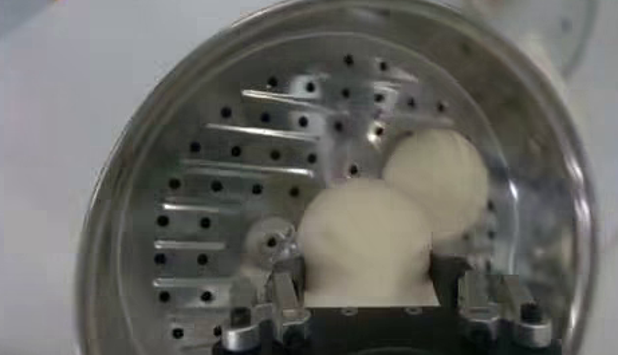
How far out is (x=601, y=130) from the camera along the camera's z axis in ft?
1.75

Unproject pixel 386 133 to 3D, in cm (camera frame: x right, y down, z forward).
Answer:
(5.5, -3.1, 30.5)

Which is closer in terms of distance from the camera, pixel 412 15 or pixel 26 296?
pixel 412 15

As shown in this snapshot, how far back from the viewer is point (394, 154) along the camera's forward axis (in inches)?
11.74

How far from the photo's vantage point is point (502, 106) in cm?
29.8

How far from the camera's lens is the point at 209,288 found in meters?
0.28

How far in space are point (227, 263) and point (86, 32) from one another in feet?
0.82

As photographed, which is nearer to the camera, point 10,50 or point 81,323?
point 81,323

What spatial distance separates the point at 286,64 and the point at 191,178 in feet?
0.30

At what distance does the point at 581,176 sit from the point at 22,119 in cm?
43.1

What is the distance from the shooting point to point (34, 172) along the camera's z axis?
0.39 meters

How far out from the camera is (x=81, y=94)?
396mm

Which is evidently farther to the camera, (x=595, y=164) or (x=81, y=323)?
(x=595, y=164)

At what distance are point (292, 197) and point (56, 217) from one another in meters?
0.23

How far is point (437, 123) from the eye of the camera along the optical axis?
31.3 cm

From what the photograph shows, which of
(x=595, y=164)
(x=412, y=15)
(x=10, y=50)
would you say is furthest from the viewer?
(x=595, y=164)

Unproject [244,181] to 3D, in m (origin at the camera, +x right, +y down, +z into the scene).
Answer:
(-0.040, 0.002, 0.284)

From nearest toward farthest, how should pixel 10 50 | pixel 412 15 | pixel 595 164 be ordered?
1. pixel 412 15
2. pixel 10 50
3. pixel 595 164

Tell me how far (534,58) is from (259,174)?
38.9cm

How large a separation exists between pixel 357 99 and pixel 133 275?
0.18m

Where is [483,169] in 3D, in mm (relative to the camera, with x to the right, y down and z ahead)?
(116, -5, 284)

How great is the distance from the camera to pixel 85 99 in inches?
15.63

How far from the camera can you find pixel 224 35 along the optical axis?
207 millimetres
